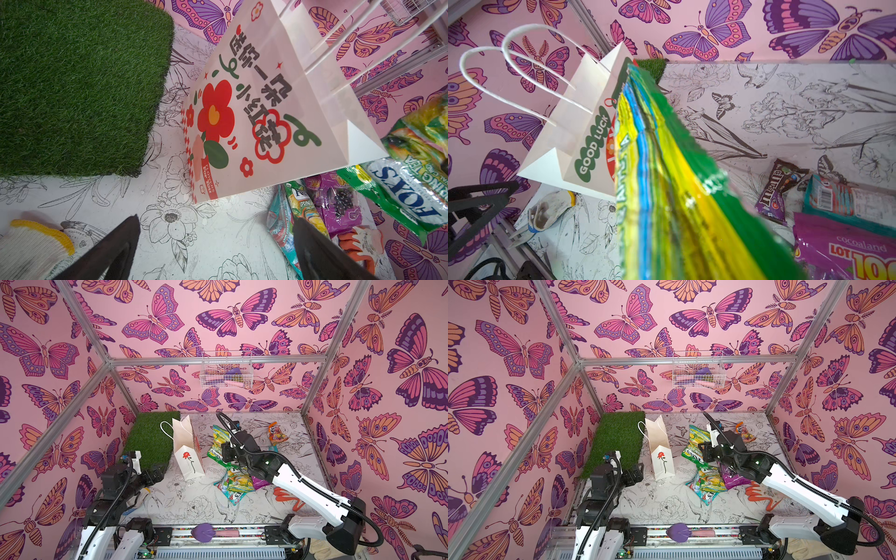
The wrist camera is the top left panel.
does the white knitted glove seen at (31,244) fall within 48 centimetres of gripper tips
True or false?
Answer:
true
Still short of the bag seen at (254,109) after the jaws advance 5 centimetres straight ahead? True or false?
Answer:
true
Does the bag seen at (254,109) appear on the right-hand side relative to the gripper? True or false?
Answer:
true
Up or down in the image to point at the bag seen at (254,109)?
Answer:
up
